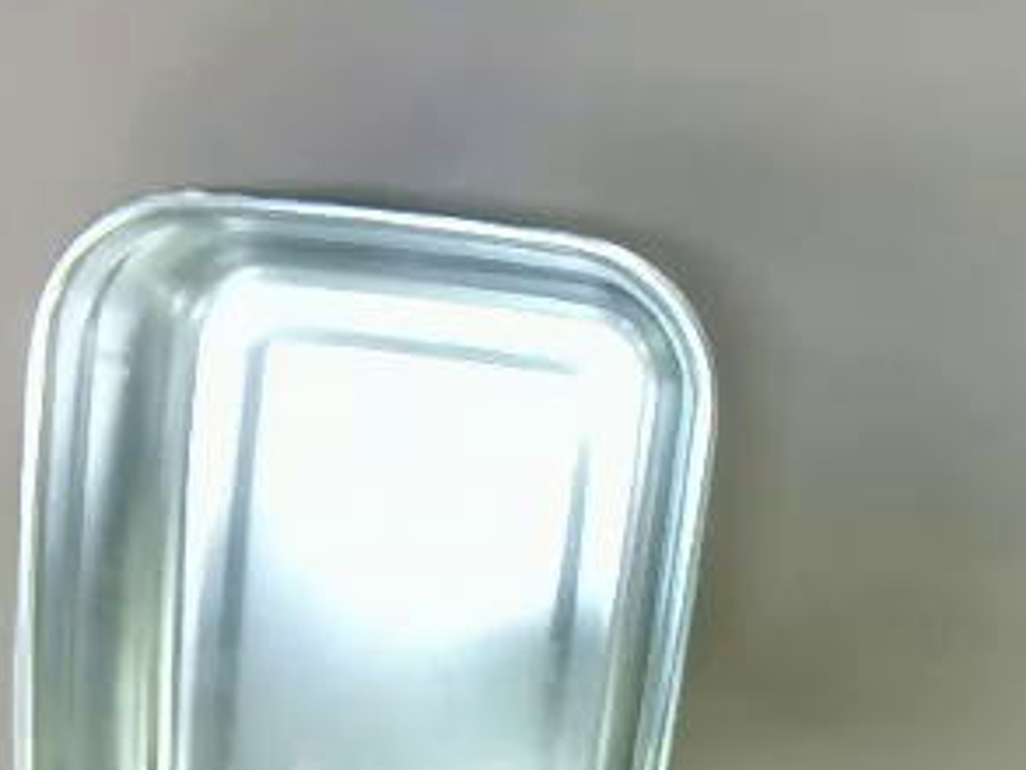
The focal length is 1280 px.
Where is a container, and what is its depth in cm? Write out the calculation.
Location: (372, 463)
Endpoints: (18, 628), (675, 710)
Size in pixels = sqrt((675 - 18)^2 + (710 - 628)^2) = 662 px
Physical size ≈ 14.2 cm
Depth = focal length * physical size / size in pixels = 1280 * 14.2 / 662 = 27.5 cm
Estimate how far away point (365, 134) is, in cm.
27.1
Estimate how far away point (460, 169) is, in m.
0.27
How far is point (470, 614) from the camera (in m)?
0.28
